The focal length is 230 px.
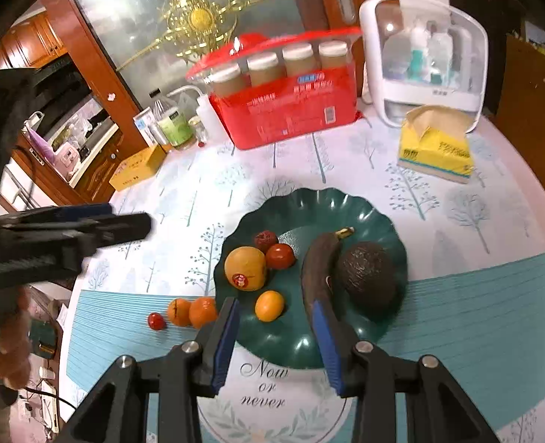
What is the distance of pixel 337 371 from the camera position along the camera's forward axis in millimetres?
65

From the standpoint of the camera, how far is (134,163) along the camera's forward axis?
22.70 inches

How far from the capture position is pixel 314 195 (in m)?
0.329

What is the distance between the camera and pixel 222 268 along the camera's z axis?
298 mm

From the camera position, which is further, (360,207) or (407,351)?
(360,207)

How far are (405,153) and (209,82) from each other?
14.28 inches

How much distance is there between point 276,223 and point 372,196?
0.154m

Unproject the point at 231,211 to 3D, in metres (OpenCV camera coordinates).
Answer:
(-0.071, -0.017, 0.391)

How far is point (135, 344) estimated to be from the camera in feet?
0.933

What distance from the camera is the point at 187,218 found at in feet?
1.368

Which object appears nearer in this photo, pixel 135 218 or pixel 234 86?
pixel 135 218

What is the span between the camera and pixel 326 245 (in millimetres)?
263

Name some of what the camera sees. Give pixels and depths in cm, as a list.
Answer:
- small yellow-orange kumquat (270, 305): 24.2 cm
- dark red lychee (265, 240): 29.8 cm
- dark green scalloped plastic plate (305, 345): 21.9 cm
- red cherry tomato (156, 320): 28.0 cm
- blackened overripe banana (318, 271): 24.1 cm
- tree-print cloth (462, 226): 25.1 cm

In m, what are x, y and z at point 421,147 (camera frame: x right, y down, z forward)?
(0.236, -0.126, 0.297)

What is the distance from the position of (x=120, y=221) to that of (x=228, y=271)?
6.50 inches

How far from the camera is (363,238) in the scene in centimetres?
27.8

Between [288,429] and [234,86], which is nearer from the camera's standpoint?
[288,429]

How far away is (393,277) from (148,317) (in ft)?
1.092
